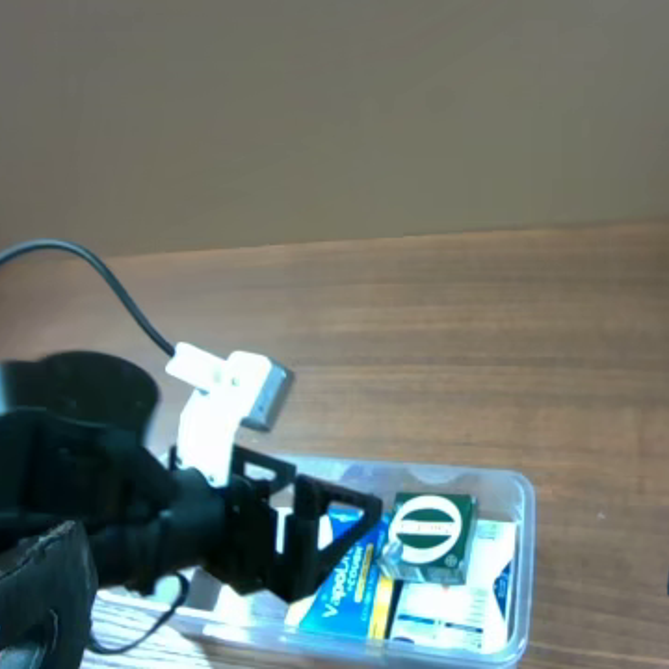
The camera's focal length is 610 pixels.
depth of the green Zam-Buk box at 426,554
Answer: ~435 mm
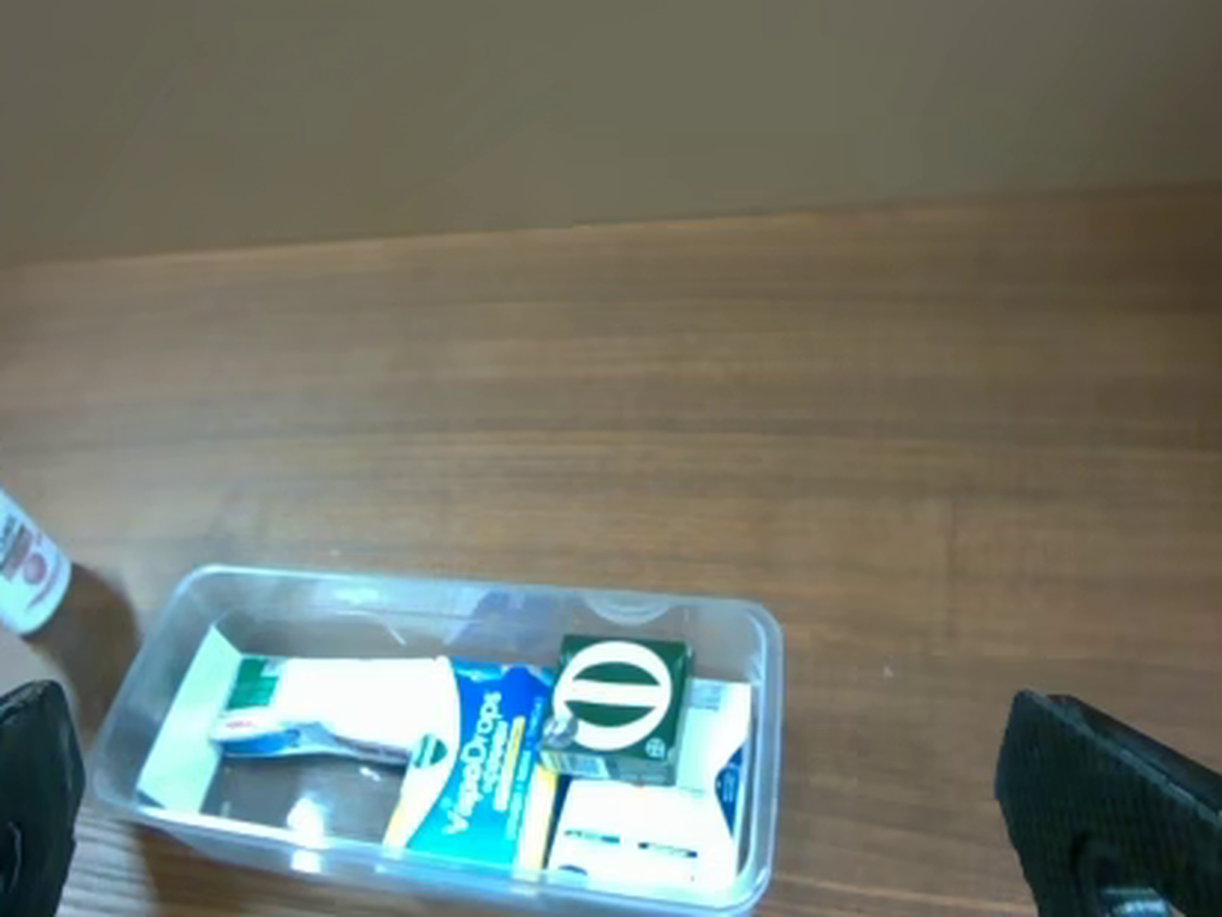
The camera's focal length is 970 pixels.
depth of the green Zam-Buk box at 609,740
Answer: ~434 mm
